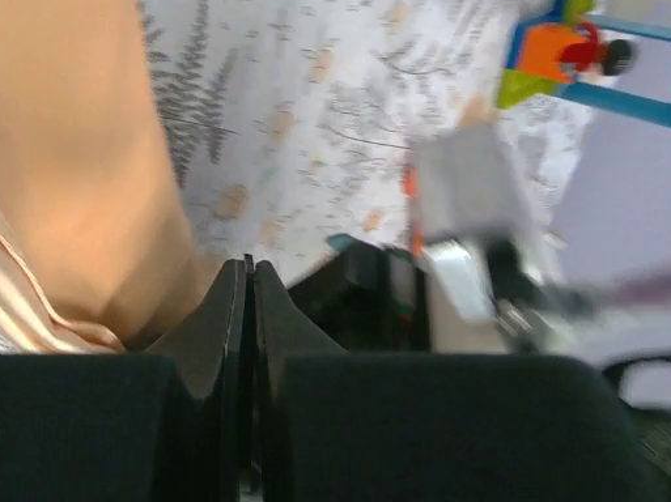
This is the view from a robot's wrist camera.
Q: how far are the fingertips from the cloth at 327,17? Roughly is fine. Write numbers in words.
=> One hundred fifty-two millimetres.
